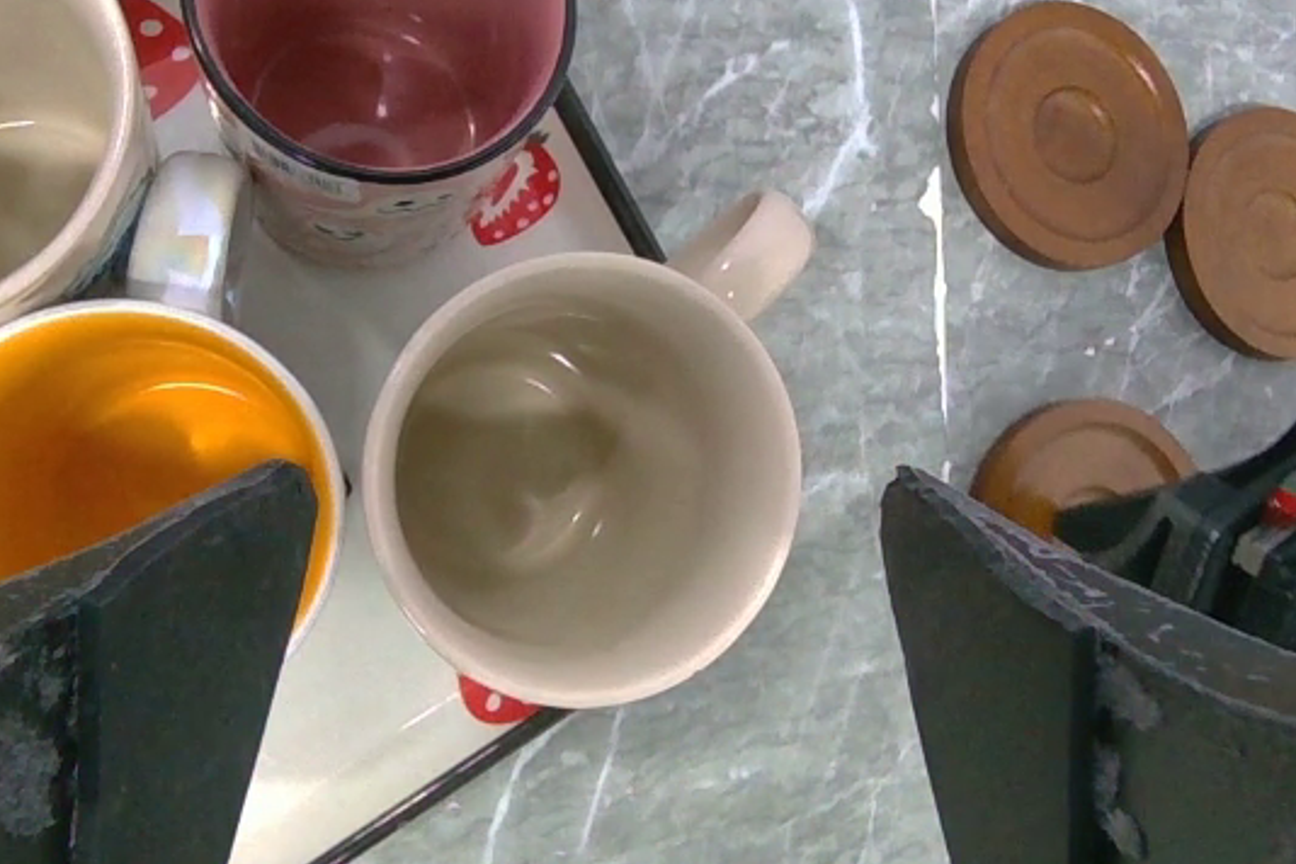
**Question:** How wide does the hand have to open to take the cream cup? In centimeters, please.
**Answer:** 9.0cm

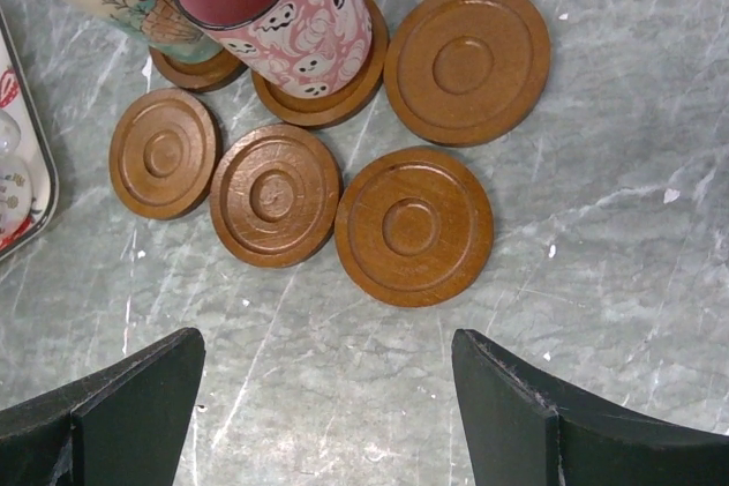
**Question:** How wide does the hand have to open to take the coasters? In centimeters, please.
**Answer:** 10.8cm

